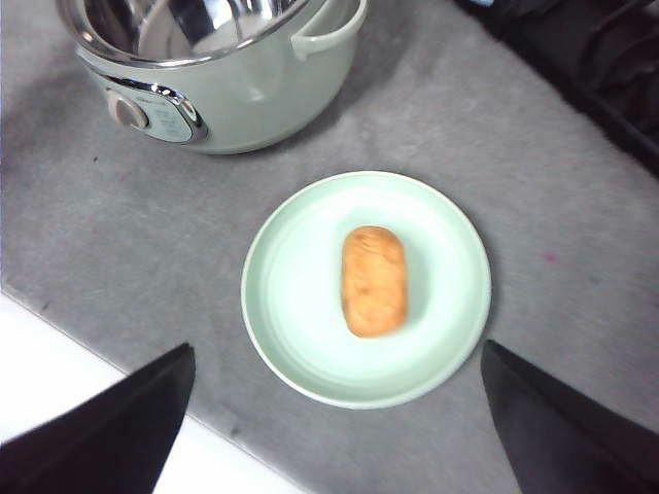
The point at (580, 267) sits 38 cm from the camera.
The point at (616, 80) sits 42 cm from the camera.
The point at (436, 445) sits 35 cm from the camera.
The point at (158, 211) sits 45 cm from the camera.
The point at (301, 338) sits 38 cm from the camera.
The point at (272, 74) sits 37 cm from the camera.
